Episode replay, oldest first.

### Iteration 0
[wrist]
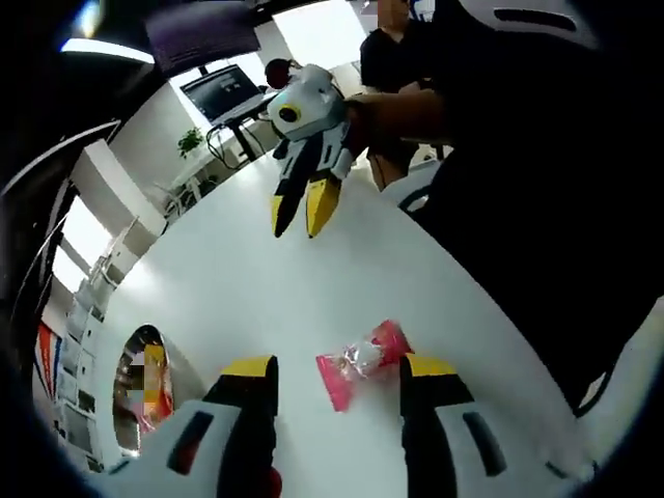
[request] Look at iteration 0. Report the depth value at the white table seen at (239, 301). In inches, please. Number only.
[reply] 10.1

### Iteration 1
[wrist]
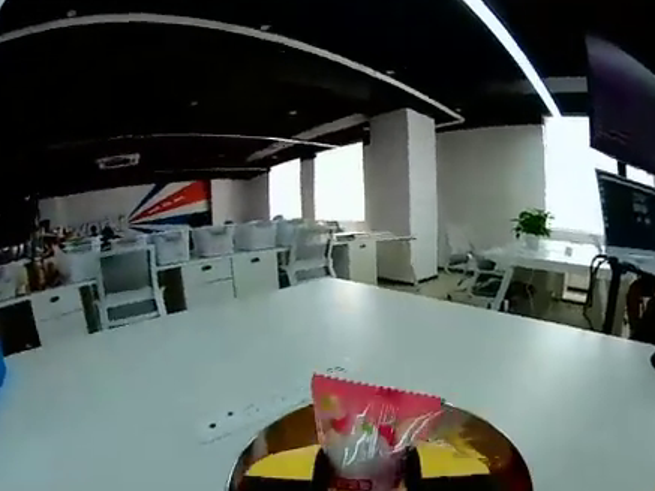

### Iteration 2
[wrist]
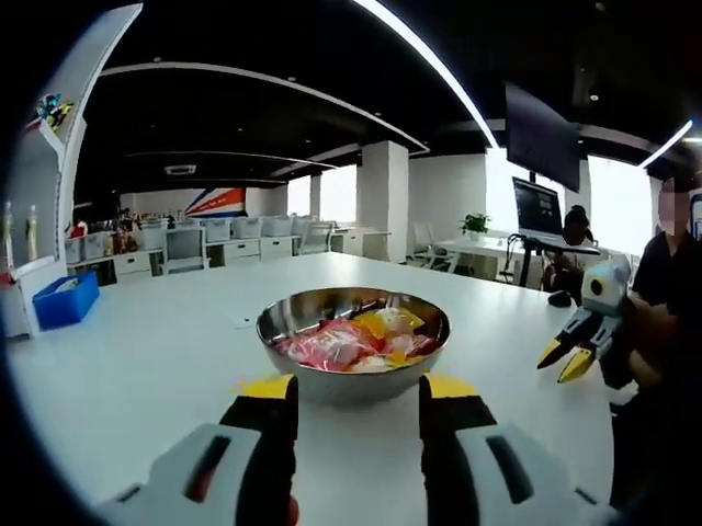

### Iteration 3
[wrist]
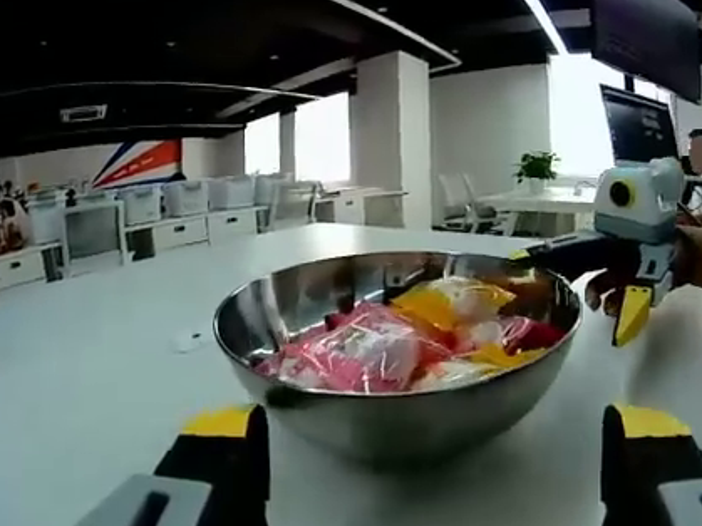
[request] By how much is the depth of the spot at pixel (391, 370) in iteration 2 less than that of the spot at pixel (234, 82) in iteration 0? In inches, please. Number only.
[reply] 19.9

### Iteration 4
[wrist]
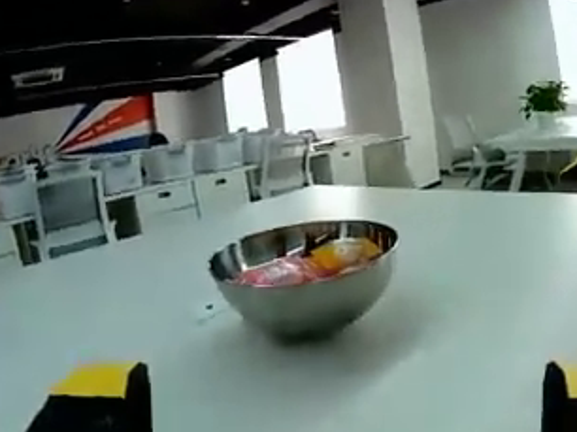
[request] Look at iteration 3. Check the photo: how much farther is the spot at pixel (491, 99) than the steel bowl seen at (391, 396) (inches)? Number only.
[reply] 165.7
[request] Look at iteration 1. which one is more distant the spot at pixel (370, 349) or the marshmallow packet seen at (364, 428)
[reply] spot at pixel (370, 349)
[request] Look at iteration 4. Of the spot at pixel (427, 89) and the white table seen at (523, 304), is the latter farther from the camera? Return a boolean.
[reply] False
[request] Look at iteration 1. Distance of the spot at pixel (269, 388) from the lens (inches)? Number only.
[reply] 17.2
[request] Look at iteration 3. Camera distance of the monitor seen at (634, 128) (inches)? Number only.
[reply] 27.0
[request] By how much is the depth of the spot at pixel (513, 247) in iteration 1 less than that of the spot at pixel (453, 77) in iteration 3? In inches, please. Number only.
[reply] 87.5
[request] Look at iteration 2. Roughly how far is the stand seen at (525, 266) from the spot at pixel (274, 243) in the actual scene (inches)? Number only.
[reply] 90.3
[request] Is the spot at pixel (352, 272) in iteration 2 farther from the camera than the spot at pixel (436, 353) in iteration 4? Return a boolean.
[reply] True
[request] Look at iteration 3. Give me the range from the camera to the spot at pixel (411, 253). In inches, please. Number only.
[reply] 11.3
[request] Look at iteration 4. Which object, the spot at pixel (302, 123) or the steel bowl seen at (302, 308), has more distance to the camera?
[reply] spot at pixel (302, 123)
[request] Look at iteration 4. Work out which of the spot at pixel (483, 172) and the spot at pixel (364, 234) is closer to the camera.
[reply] spot at pixel (364, 234)
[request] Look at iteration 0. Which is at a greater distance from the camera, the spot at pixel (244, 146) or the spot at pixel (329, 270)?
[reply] spot at pixel (244, 146)
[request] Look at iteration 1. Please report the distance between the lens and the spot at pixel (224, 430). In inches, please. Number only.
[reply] 13.1
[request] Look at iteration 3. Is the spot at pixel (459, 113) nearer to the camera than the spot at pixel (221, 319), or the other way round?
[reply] spot at pixel (221, 319)
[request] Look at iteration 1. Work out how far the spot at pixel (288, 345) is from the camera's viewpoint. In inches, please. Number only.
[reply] 23.9
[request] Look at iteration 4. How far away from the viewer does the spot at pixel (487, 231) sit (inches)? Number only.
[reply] 24.3
